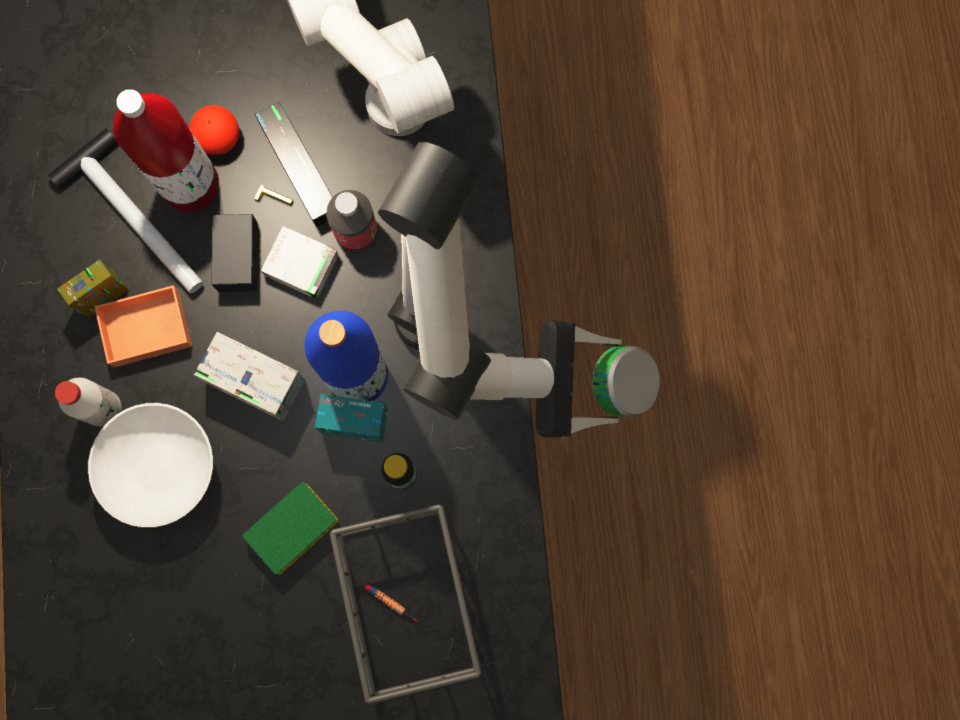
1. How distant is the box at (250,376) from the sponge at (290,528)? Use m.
0.22 m
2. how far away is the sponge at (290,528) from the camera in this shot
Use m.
1.63 m
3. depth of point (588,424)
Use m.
1.38 m
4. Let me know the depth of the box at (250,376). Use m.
1.62 m
